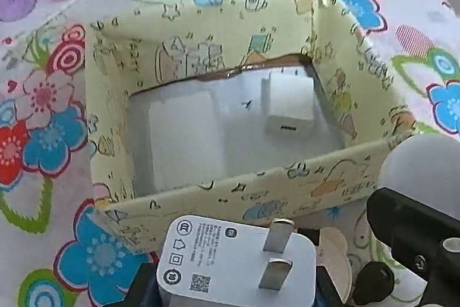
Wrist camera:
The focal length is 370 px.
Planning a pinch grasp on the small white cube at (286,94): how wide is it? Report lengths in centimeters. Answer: 4
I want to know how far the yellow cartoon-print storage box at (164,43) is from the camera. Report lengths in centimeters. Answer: 27
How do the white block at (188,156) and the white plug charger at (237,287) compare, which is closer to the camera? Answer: white plug charger
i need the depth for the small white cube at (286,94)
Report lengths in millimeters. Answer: 291
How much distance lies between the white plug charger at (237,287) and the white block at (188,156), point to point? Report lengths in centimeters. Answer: 17
